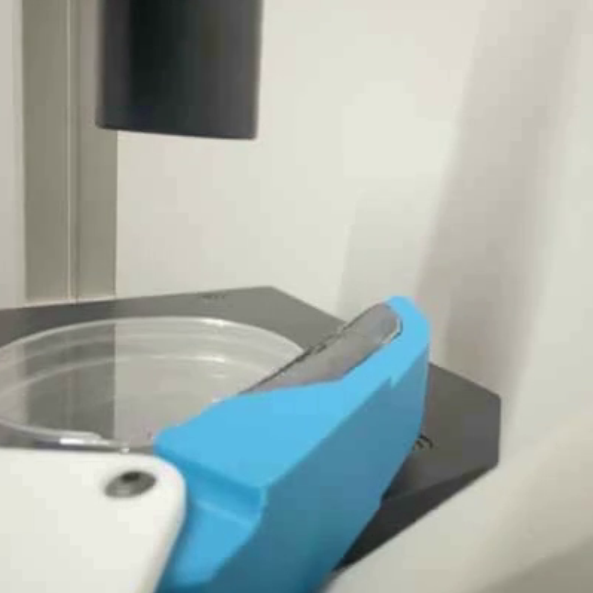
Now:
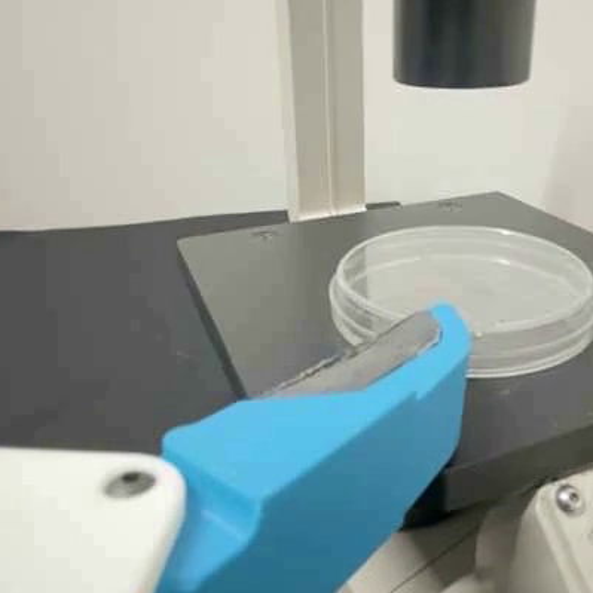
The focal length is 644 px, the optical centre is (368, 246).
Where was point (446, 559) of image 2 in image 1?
out of view
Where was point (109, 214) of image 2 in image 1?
out of view
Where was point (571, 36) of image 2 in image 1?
[362, 39]
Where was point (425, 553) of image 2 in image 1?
out of view
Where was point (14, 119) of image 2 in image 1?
out of view
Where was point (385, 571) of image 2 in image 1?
out of view
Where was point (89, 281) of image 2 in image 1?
out of view
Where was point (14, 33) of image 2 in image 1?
out of view
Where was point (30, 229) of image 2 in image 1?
out of view
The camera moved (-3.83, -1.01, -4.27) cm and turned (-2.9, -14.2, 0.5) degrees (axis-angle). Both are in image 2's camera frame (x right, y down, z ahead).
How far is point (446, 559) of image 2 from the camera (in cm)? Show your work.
Match in image 1: out of view, so can't triangulate
Estimated depth: about 24.3 cm
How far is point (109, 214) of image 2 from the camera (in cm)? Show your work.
Match in image 1: out of view, so can't triangulate
Estimated depth: about 94.7 cm
